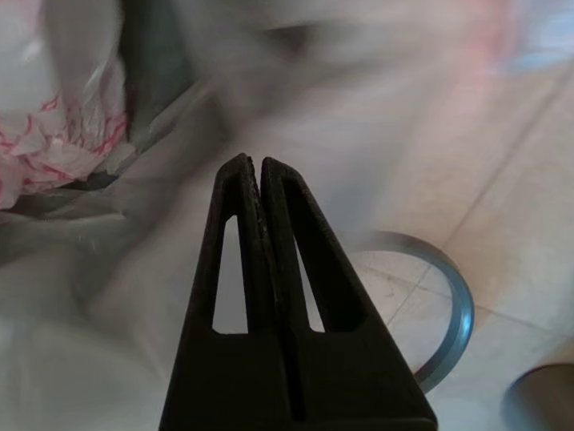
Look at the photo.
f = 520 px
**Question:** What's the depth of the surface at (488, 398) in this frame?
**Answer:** approx. 68.7 centimetres

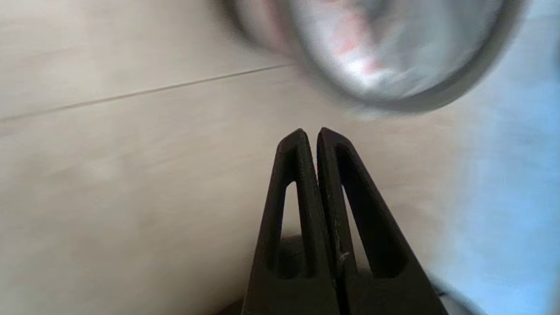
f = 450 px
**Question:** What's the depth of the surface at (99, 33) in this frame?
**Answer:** approx. 52.8 centimetres

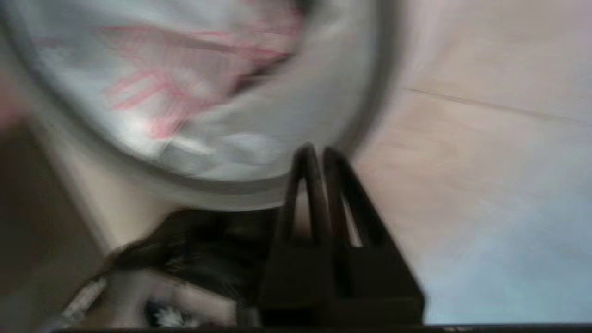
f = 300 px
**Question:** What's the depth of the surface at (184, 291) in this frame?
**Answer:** approx. 44.9 centimetres

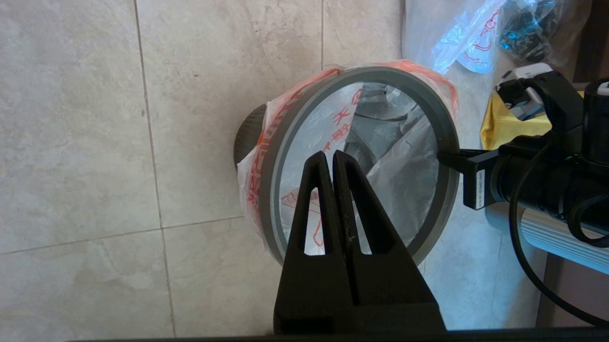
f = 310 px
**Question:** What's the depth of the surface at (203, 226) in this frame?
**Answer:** approx. 55.7 centimetres

